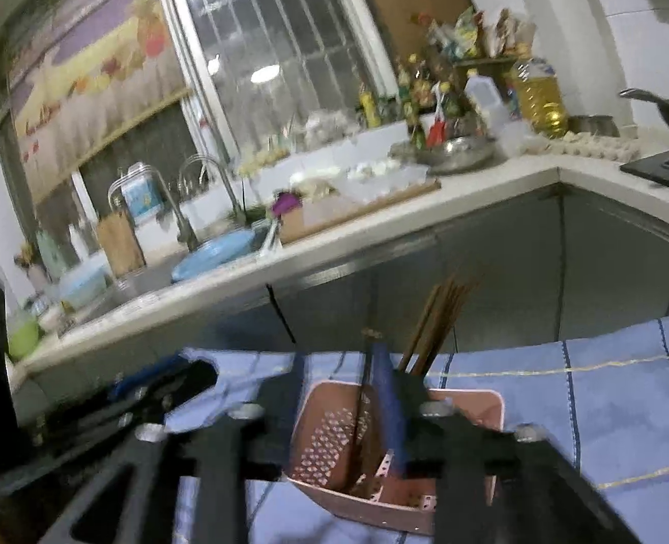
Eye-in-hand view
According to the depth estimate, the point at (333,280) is 65.5 cm from the camera.
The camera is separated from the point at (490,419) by 19.4 cm.
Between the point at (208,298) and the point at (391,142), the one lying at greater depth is the point at (391,142).
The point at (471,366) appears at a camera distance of 36.3 cm.
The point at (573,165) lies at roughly 55.5 cm from the camera.
